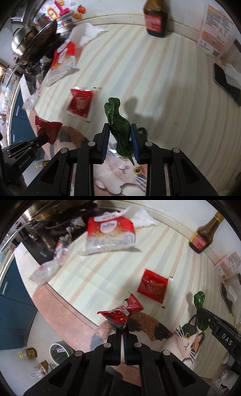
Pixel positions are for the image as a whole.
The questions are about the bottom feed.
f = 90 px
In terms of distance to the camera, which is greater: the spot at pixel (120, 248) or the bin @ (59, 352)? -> bin @ (59, 352)
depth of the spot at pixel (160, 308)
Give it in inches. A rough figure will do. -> 9
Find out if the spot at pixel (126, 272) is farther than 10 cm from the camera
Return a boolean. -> true
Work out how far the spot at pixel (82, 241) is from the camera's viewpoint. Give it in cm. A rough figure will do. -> 27
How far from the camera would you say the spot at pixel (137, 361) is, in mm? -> 68
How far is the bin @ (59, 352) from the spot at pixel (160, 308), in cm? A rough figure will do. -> 108
